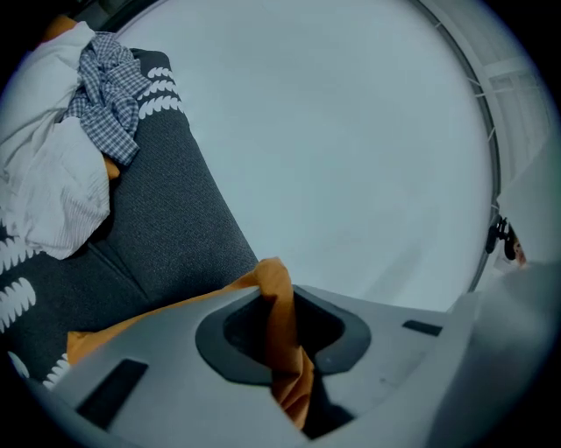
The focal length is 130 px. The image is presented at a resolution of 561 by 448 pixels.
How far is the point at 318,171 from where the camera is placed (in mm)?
285

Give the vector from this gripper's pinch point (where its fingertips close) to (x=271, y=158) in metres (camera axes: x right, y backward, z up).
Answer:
(-0.027, -0.159, 0.190)

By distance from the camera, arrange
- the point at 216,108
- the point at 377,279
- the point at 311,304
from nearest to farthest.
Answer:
1. the point at 311,304
2. the point at 216,108
3. the point at 377,279

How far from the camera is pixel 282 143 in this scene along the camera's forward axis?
0.26 m

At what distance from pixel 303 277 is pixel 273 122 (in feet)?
1.31

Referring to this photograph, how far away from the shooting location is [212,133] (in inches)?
9.47

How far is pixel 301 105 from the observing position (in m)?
0.24

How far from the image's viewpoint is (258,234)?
1.005ft

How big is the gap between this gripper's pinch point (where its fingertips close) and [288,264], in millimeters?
233

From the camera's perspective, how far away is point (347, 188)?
300mm

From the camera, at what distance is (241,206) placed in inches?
11.32

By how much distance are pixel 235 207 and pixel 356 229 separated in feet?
1.03

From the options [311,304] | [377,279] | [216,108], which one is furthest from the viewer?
[377,279]

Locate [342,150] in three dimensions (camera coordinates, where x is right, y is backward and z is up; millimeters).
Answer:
(149, -275, 172)

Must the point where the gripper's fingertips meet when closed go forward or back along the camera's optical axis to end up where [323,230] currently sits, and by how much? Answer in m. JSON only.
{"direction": "forward", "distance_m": 0.210}

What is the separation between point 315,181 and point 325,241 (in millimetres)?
152

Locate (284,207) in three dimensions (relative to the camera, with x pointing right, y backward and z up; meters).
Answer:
(0.010, -0.298, 0.032)

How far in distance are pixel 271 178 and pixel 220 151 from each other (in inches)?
4.99

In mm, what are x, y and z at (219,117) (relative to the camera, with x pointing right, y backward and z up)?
(-134, -234, 233)

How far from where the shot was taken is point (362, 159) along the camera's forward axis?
0.28m

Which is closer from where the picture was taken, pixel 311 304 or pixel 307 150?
pixel 311 304

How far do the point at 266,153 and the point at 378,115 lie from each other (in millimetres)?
353

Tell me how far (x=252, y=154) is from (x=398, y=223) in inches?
18.57

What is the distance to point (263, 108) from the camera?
0.24 meters

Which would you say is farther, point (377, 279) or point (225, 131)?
point (377, 279)

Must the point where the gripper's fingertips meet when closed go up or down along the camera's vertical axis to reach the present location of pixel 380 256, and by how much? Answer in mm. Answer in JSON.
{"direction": "down", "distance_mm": 62}
